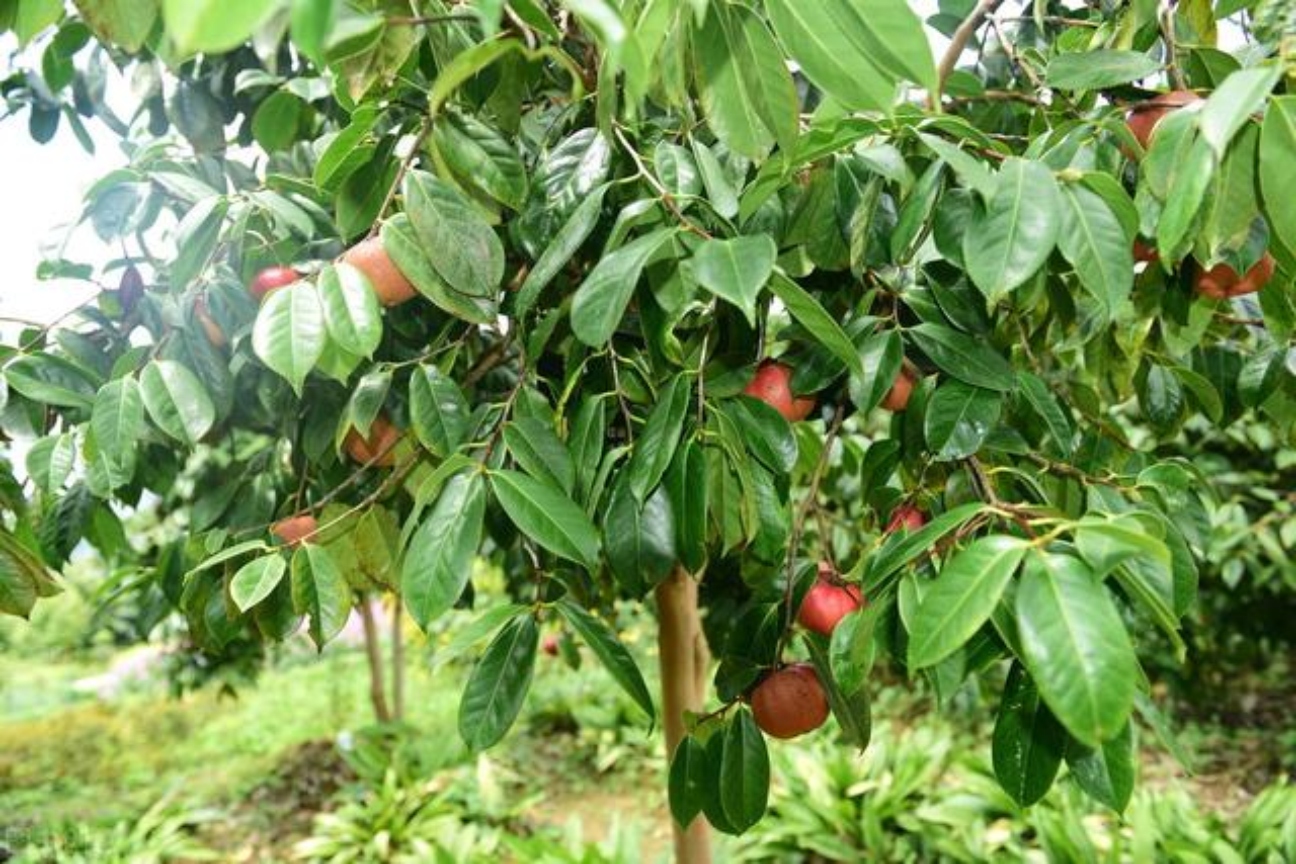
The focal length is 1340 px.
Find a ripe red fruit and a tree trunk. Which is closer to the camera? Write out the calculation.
Ripe red fruit: pixel (790, 703), depth ≈ 134.8 cm
Tree trunk: pixel (373, 662), depth ≈ 461.2 cm
Comparison: 134.8 < 461.2
Answer: ripe red fruit
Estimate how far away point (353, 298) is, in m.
1.193
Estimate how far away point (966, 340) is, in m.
1.271
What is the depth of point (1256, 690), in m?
4.922
